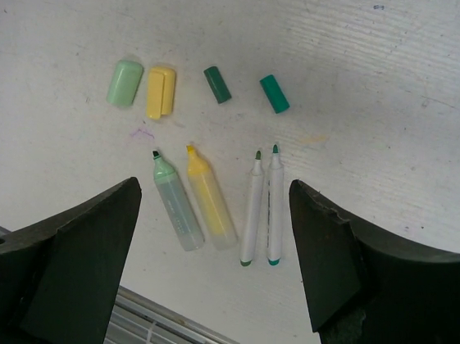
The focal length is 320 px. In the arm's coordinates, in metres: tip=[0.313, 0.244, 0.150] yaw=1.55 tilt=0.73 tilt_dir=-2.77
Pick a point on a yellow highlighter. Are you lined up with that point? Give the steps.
Yellow highlighter: pixel (204, 184)
Spot straight below the gripper: (271, 139)
Gap right in the picture ~ -0.057 m
Gap up in the picture ~ -0.044 m
Picture right, in the arm's axes = (cos(yaw), sin(yaw)) = (cos(1.55), sin(1.55)) = (0.021, 1.000)
Picture up, in the arm's axes = (-sin(yaw), cos(yaw)) = (-1.000, 0.021)
Move = gap right * picture right + gap up * picture up = -0.057 * (0.021, 1.000) + (-0.044) * (-1.000, 0.021) = (0.043, -0.058) m
Target = tip + move = (0.313, 0.244) + (0.043, -0.058) = (0.356, 0.186) m
Length of the move = sqrt(0.043**2 + (-0.058)**2) = 0.072 m
Lined up (within 0.02 m)? 0.072 >= 0.02, so no
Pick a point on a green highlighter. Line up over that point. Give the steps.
Green highlighter: pixel (127, 73)
Spot straight below the gripper: (271, 139)
Gap right in the picture ~ -0.125 m
Gap up in the picture ~ 0.054 m
Picture right, in the arm's axes = (cos(yaw), sin(yaw)) = (cos(1.55), sin(1.55)) = (0.021, 1.000)
Picture up, in the arm's axes = (-sin(yaw), cos(yaw)) = (-1.000, 0.021)
Move = gap right * picture right + gap up * picture up = -0.125 * (0.021, 1.000) + 0.054 * (-1.000, 0.021) = (-0.057, -0.124) m
Target = tip + move = (0.313, 0.244) + (-0.057, -0.124) = (0.256, 0.120) m
Length of the move = sqrt((-0.057)**2 + (-0.124)**2) = 0.136 m
Lined up to begin with (within 0.02 m)? 0.136 >= 0.02, so no
